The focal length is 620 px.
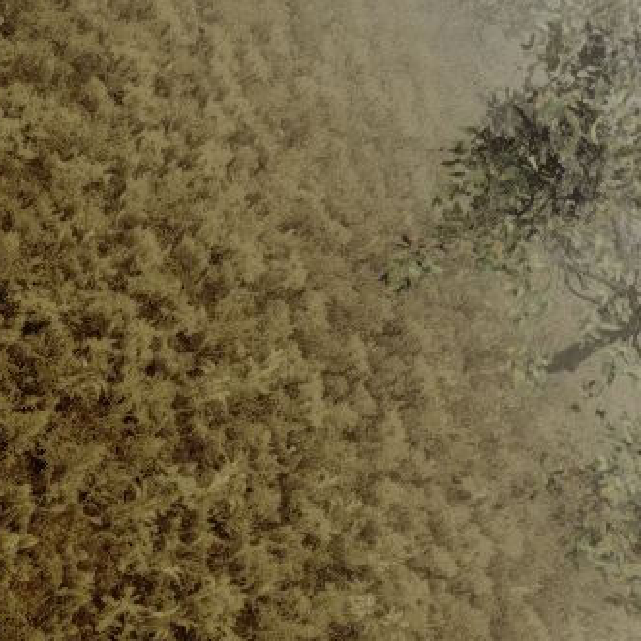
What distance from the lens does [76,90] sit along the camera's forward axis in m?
7.09

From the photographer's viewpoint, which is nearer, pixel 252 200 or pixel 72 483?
pixel 72 483

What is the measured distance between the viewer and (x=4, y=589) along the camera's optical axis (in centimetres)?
430

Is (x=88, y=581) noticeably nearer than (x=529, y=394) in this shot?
Yes

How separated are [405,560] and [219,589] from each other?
3665 mm

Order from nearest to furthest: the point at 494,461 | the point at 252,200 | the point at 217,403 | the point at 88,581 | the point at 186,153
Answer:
the point at 88,581, the point at 217,403, the point at 186,153, the point at 252,200, the point at 494,461

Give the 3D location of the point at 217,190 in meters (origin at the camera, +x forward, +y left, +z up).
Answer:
(7.67, 1.32, 1.62)

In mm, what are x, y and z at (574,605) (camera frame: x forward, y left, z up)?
(10131, -3774, -4372)

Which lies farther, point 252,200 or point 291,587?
point 252,200

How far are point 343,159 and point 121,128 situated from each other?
4.45m

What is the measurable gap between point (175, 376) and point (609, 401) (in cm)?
1250

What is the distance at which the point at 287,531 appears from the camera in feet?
21.3

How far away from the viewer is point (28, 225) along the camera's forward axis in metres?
5.33

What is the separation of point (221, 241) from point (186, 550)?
358 centimetres

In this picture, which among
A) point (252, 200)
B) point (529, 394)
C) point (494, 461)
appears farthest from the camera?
point (529, 394)

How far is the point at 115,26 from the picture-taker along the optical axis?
289 inches

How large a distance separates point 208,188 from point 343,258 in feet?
7.91

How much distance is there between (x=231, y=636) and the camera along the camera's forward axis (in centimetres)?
534

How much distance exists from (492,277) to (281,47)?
6344 mm

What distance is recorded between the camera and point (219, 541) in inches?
225

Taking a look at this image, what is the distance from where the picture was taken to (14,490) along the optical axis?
14.9 feet

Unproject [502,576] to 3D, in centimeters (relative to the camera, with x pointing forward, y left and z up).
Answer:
(940, -254, -371)

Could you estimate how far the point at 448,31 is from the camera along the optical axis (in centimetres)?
1855
